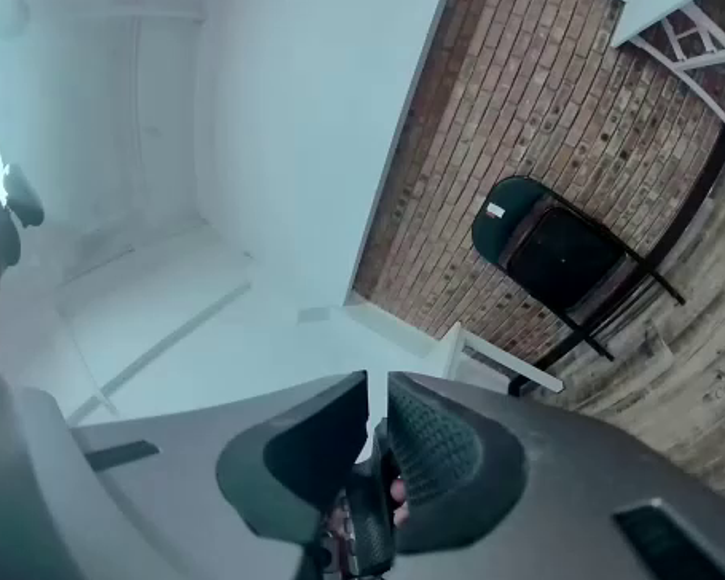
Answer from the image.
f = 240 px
What's the range from the camera to the surface at (x=411, y=168)? Tell me briefly.
Answer: Estimated at 42 inches.
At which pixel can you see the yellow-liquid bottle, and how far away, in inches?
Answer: I'd need a view that shows the yellow-liquid bottle, and this one doesn't.
